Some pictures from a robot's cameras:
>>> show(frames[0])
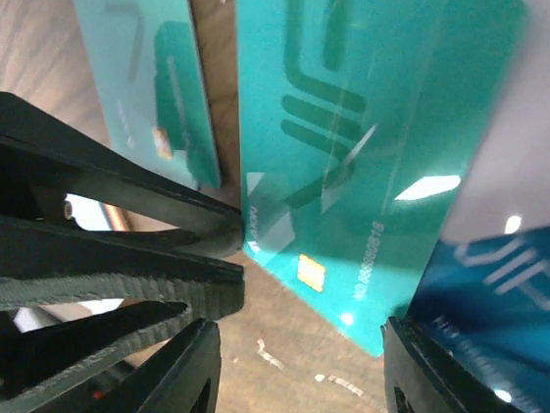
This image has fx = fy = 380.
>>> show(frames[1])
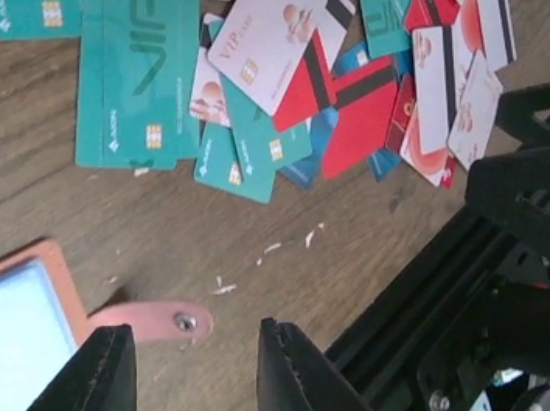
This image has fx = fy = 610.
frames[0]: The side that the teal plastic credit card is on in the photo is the right.
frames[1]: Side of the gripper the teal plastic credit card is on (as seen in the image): left
